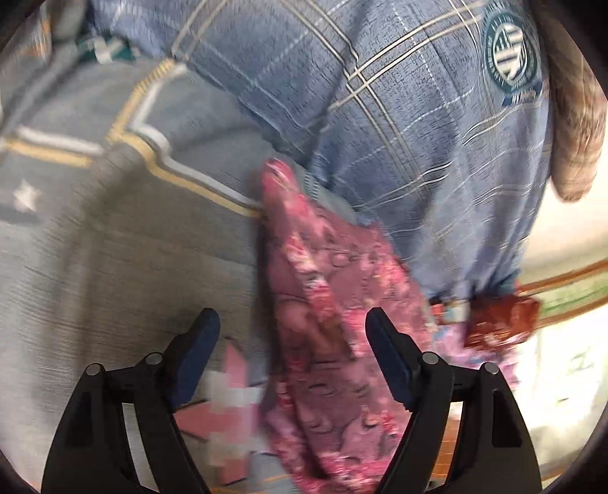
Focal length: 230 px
> Find the grey bedspread and give the pixel.
[114, 246]
